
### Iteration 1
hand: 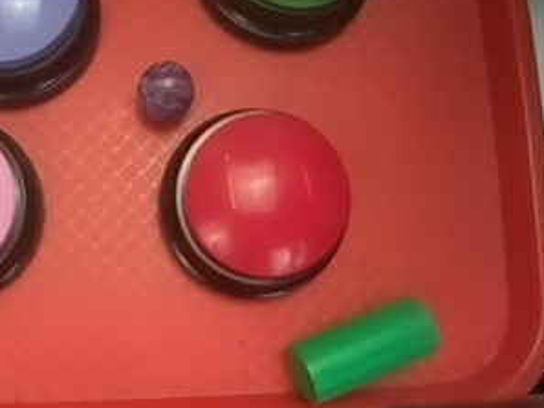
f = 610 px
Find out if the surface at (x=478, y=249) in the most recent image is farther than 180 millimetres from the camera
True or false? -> True.
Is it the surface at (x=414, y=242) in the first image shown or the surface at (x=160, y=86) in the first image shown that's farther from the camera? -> The surface at (x=414, y=242) in the first image shown.

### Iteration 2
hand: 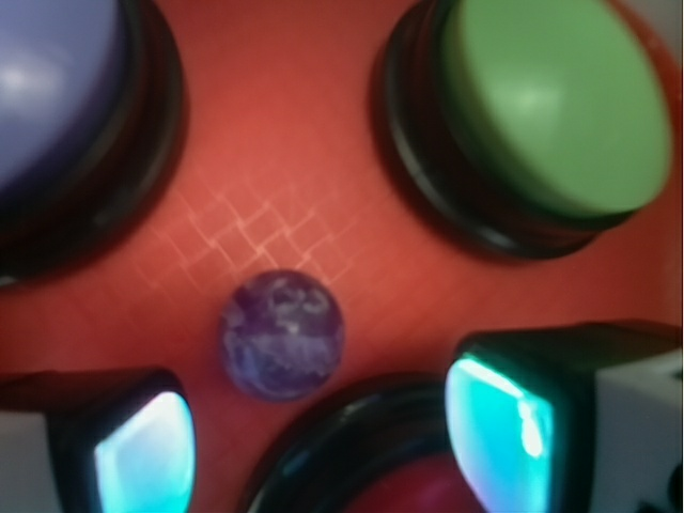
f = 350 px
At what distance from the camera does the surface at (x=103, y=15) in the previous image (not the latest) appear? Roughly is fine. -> 292 millimetres.
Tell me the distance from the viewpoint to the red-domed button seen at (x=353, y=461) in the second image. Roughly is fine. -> 67 millimetres.
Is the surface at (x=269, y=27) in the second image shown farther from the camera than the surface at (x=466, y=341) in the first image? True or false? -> False.
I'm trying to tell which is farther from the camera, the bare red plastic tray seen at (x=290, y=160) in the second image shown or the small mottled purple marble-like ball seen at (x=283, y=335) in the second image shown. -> The bare red plastic tray.
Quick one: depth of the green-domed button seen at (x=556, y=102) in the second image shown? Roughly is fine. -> 73 millimetres.
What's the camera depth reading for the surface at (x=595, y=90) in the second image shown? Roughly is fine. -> 75 millimetres.
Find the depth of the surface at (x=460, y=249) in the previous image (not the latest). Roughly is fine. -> 319 millimetres.
